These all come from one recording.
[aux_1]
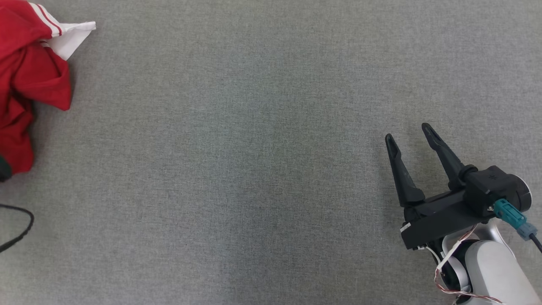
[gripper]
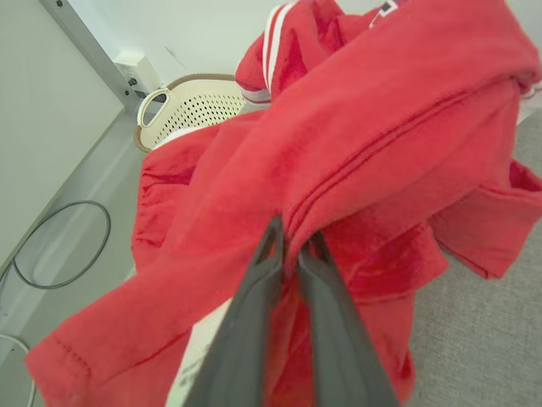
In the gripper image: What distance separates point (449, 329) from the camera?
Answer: Maybe 11.8 cm.
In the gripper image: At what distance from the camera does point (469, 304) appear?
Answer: 12.1 cm from the camera.
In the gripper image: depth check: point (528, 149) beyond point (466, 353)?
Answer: yep
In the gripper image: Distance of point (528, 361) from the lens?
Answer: Around 10.6 cm.
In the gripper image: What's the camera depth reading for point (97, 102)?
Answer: It's roughly 57.5 cm from the lens.
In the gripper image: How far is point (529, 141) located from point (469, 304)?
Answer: I'd say 11.5 cm.
